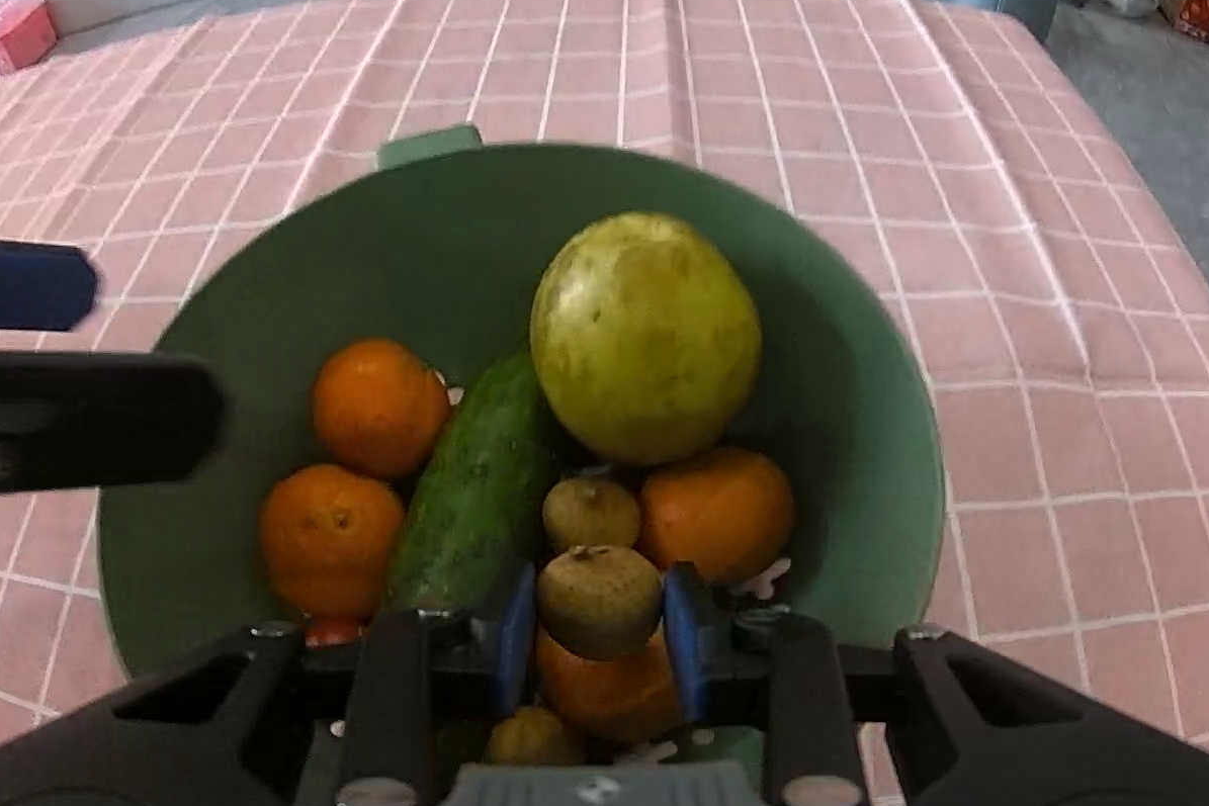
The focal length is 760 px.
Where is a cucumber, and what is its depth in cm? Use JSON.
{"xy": [478, 487], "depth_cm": 19.4}
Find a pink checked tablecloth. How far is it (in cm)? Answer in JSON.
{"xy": [816, 63], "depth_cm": 38.7}
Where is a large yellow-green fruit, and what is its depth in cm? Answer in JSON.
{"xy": [646, 338], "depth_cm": 17.8}
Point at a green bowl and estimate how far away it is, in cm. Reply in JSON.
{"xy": [857, 366], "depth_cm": 18.1}
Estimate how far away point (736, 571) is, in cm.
18.9
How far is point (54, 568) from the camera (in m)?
0.223
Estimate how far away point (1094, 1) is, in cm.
137.5
